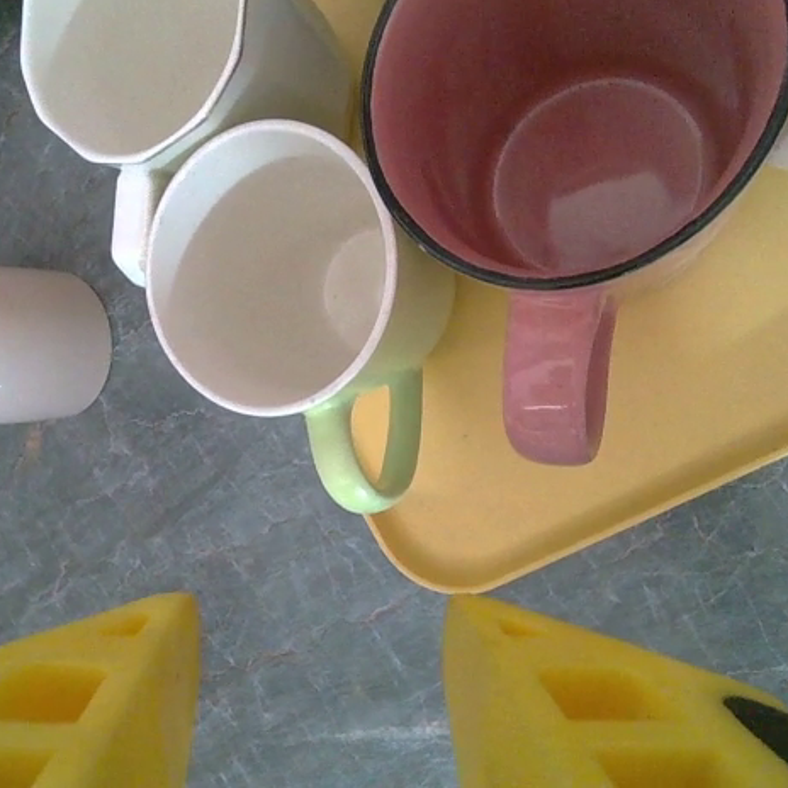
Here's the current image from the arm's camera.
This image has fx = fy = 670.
1. Would the gripper have to move left to line up with the deep pink mug at (x=569, y=126)?
No
2. left or right: which way does the yellow tray at (x=734, y=362) go to reach the deep pink mug at (x=569, y=126)?
Left
3. Which horizontal direction does the yellow tray at (x=734, y=362) take toward the cream mug at (x=141, y=65) in this image, right or left?
Left
4. Using the yellow tray at (x=734, y=362) as the anchor, which vertical direction in the image is the cream mug at (x=141, y=65)? Answer up or down.
Up
5. Considering only the image's vertical axis, to reach the deep pink mug at (x=569, y=126), which way does the yellow tray at (x=734, y=362) need to move?
Up
6. Say the robot moves its gripper 6.6 centimeters forward in the direction it's pointing. Would the fingertips end up past where they'd be level with the yellow tray at (x=734, y=362)?
No
7. After a forward step of 9 centimeters, would the gripper's fingertips sit beyond the deep pink mug at (x=569, y=126)?
No
